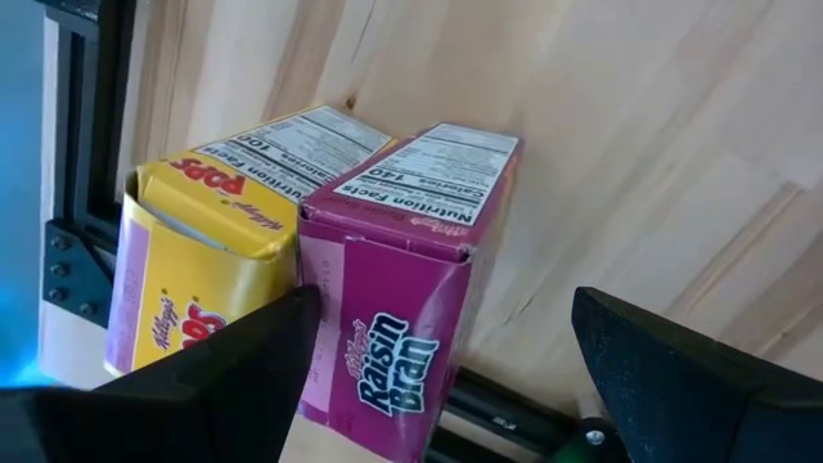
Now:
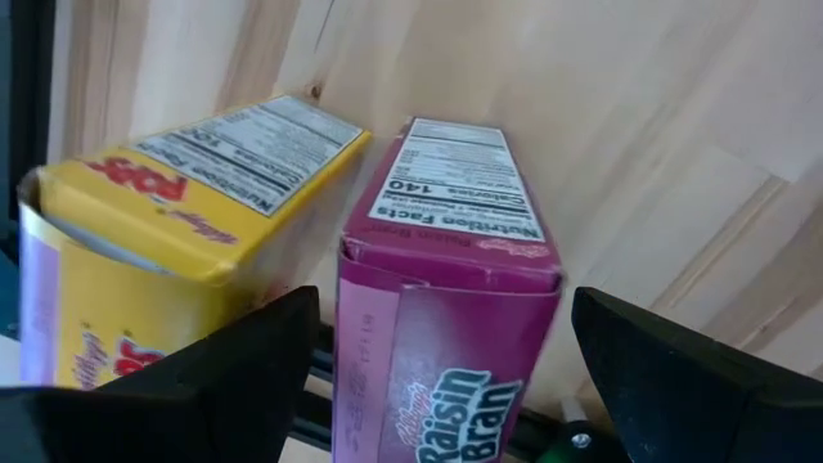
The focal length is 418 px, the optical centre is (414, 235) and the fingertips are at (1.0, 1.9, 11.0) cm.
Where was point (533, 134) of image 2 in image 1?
[551, 141]
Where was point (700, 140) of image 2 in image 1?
[714, 147]
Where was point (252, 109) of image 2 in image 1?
[295, 119]
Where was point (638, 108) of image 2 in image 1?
[652, 116]
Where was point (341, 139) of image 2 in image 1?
[372, 146]
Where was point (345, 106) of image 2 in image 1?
[377, 115]
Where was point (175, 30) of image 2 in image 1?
[230, 48]
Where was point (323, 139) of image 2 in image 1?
[356, 145]
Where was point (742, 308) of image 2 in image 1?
[763, 312]
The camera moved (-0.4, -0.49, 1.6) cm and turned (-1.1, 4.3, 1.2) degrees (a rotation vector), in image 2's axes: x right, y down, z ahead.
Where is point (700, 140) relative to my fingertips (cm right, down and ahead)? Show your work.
Match in image 1: (714, 147)
Lens distortion: small
With the camera's turn undone = (714, 147) rotated by (1.1, -4.3, -1.2) degrees = (668, 137)
Parallax in x = 668 - 700 = -32 px
Pixels from centre = 668 - 414 = 254 px
Depth = (focal length · move right - pixels from centre · move ahead) / parallax = (418 · (-0.4) - 254 · 1.6) / (-32) = (-167.2 - 406.4) / (-32) = -573.6 / (-32) = 17.9 cm
Right of the camera ≈ 12.4 cm
Down from the camera ≈ -4.1 cm
From the fingertips = (right, down, depth) - fingertips = (12.4, -4.1, 17.9) - (1.0, 1.9, 11.0) = (11.4, -6.0, 6.9) cm
Between the fingers? no
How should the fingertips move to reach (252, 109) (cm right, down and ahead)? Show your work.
Match in image 1: (295, 119)
Lens distortion: small
With the camera's turn undone = (295, 119) rotated by (1.1, -4.3, -1.2) degrees = (257, 110)
Parallax in x = 257 - 252 = 5 px, too small to triangulate
Depth ≈ 14.6 cm
Right of the camera = (x - centre x) · depth / focal length = (252 - 414) · 14.6 / 418 = -5.7 cm
Down from the camera = (y - centre y) · depth / focal length = (109 - 235) · 14.6 / 418 = -4.4 cm
From the fingertips = (right, down, depth) - fingertips = (-5.7, -4.4, 14.6) - (1.0, 1.9, 11.0) = (-6.7, -6.3, 3.6) cm
Between the fingers? no
